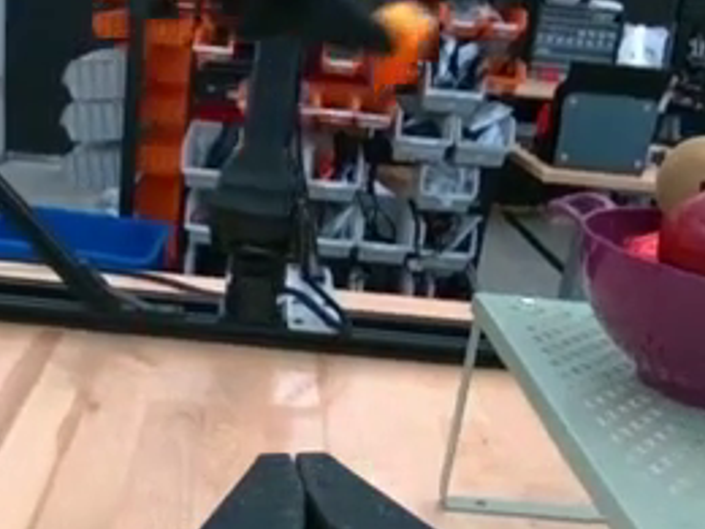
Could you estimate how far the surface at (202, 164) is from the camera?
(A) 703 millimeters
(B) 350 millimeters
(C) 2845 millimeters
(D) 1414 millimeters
C
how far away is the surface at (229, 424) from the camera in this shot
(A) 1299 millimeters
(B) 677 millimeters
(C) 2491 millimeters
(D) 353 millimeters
B
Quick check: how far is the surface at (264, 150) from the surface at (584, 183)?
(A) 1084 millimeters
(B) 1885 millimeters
B
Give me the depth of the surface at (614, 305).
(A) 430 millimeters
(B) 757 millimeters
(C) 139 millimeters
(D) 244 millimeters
A
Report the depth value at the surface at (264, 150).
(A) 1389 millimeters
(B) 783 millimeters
B
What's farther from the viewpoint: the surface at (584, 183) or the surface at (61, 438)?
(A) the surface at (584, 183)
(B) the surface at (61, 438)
A
